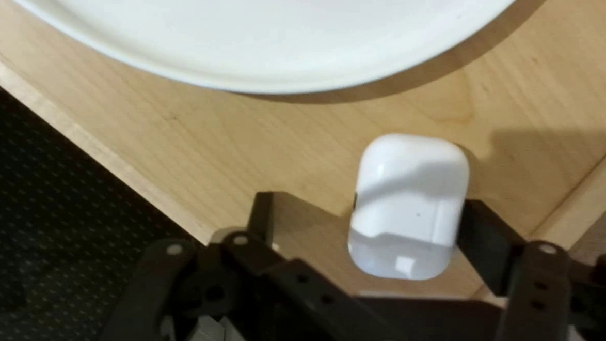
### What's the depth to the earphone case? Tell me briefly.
Along the camera's viewing axis, the earphone case is 0.149 m out.

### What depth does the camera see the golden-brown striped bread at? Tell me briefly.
I don't see the golden-brown striped bread anywhere in the frame.

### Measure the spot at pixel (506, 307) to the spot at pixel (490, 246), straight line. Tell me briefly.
From the spot at pixel (506, 307) to the spot at pixel (490, 246) it is 0.058 m.

